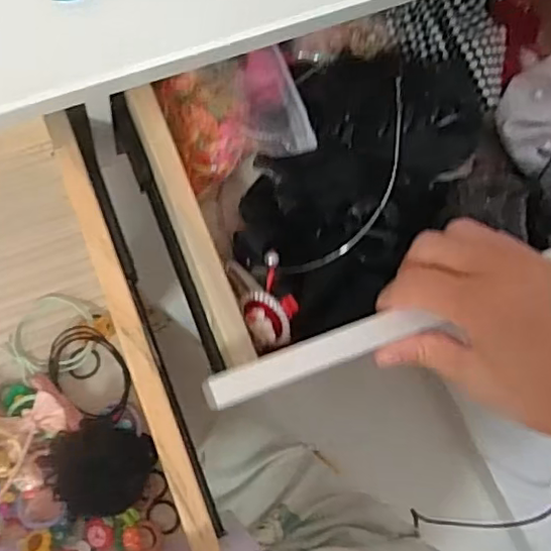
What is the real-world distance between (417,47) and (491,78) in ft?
0.18

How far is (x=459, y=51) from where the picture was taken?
42.7cm

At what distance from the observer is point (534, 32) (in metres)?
0.49

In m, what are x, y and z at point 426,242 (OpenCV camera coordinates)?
(0.074, -0.018, 0.329)

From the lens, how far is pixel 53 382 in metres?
0.37

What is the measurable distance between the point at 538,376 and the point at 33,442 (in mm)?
283

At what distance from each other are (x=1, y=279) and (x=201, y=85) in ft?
0.62

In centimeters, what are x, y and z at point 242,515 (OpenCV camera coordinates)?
(-3.1, 19.3, 48.9)

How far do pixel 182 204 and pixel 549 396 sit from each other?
0.690 feet

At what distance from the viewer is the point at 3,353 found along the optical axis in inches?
14.52

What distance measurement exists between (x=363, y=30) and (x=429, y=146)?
4.42 inches

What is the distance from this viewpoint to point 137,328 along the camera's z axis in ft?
1.09

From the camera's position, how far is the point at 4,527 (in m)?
0.35

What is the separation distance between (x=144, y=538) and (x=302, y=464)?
0.646 feet

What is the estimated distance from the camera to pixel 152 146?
14.21 inches

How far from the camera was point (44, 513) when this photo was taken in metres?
0.35

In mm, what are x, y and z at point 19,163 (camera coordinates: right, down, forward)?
(-176, -76, 380)

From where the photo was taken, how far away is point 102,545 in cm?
35.4
